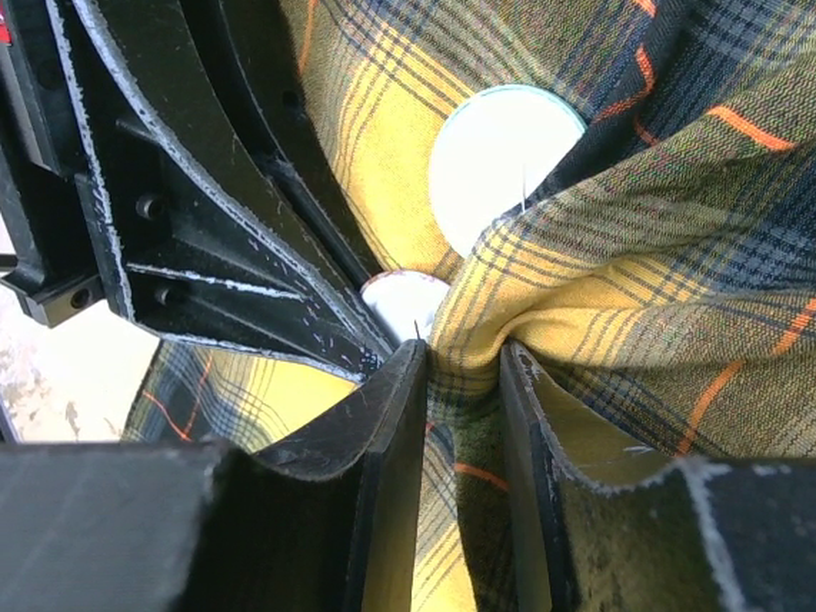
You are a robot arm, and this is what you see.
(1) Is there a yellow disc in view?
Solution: nope
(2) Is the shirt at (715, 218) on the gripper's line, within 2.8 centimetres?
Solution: nope
